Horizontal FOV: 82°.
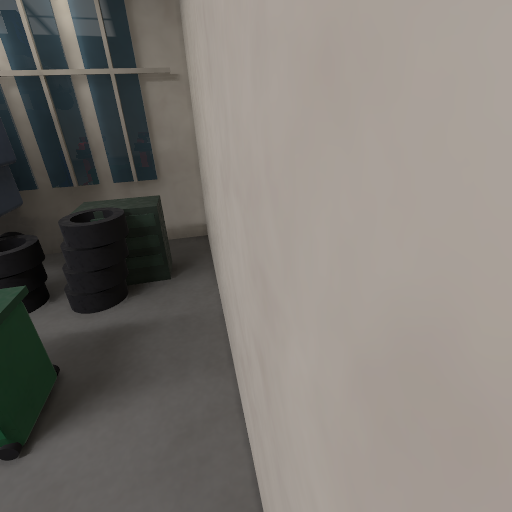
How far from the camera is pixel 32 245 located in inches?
106.62

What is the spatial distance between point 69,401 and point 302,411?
208.3 cm

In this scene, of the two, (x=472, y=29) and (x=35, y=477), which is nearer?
(x=472, y=29)

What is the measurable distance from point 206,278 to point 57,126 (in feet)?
8.086

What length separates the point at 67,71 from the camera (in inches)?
125.65

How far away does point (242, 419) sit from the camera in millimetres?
1756

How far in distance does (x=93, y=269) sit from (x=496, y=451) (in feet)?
9.591

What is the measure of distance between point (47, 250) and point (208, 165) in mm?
3350

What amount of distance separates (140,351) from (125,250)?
3.336 ft

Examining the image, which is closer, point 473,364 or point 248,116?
point 473,364

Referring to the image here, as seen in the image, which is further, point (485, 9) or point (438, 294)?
point (438, 294)

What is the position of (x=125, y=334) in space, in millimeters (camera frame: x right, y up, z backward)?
(-1107, -666, -2491)

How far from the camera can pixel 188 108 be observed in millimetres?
3703

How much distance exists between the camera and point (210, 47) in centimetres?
98.1

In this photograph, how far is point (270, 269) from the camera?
0.535 metres

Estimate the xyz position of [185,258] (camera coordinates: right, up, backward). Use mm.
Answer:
(-905, -32, -3768)

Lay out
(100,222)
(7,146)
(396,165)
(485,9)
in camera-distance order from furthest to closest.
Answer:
(7,146) → (100,222) → (396,165) → (485,9)

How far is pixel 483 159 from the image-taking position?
120 mm

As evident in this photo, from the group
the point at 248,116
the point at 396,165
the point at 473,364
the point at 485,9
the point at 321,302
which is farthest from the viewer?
the point at 248,116

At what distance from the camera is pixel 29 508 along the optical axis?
4.581 feet

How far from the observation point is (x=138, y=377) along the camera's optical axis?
6.801 ft

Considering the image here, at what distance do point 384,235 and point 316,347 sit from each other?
19.9 centimetres

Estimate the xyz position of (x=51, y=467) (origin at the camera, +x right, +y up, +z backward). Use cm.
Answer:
(-108.5, -112.2, -155.8)
